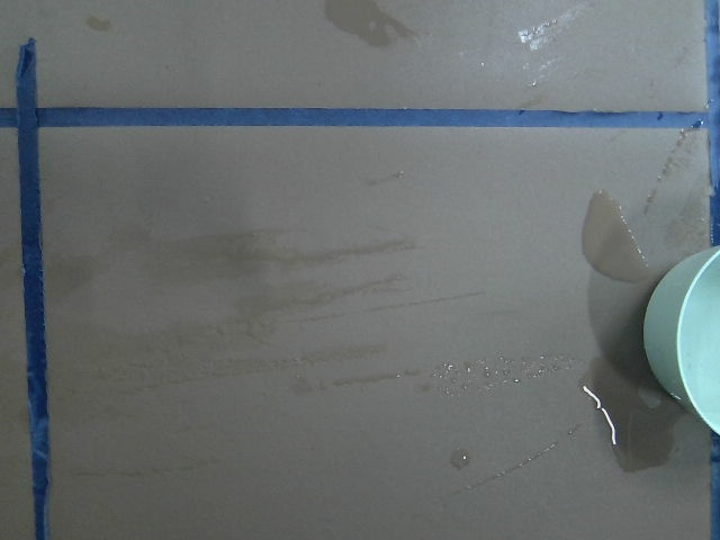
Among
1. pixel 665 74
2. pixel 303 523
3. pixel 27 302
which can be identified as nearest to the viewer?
pixel 27 302

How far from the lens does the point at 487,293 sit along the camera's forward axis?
305mm

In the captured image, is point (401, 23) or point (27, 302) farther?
point (401, 23)

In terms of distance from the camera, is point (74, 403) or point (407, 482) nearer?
point (74, 403)

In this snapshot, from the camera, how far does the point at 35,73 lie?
26.9cm

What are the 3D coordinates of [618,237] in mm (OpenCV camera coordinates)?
(155, -21, 314)

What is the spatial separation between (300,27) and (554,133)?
0.157 m

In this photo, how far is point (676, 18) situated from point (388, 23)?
17.8 centimetres

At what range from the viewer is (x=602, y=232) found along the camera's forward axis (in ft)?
1.026

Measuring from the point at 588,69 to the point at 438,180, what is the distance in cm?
11.4

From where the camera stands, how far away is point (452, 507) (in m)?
0.305

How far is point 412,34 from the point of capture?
11.62 inches

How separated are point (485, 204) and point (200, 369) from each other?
0.185m

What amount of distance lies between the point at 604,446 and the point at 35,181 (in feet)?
1.161

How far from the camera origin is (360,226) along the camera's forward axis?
0.294m

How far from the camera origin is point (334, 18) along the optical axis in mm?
289

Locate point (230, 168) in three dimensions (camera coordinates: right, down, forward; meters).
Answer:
(-0.071, -0.057, 0.284)

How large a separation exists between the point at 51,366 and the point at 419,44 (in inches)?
10.44

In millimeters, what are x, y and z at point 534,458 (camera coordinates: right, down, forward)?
(104, 110, 311)

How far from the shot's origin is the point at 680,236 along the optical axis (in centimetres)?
31.9

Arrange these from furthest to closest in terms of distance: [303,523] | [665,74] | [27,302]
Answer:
1. [665,74]
2. [303,523]
3. [27,302]

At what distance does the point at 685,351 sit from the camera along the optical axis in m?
0.313

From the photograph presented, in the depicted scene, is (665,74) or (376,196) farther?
(665,74)
